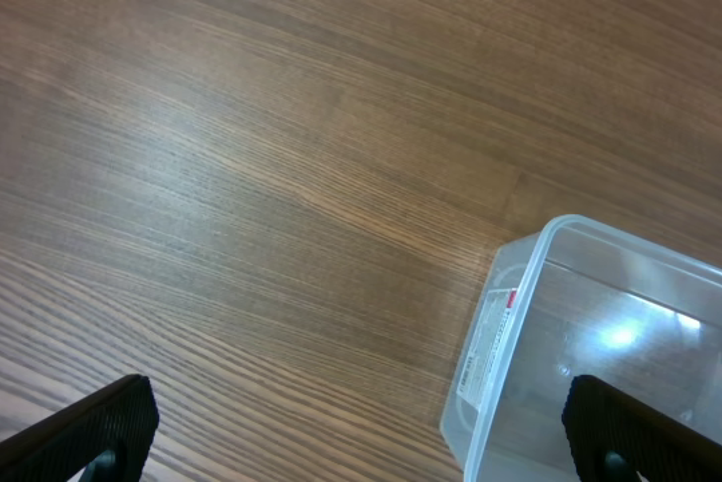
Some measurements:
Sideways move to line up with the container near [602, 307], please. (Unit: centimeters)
right: 20.0
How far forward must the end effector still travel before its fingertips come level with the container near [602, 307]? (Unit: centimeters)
23.3
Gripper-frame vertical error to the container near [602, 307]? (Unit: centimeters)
down: 13.7
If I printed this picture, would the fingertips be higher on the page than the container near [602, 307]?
no
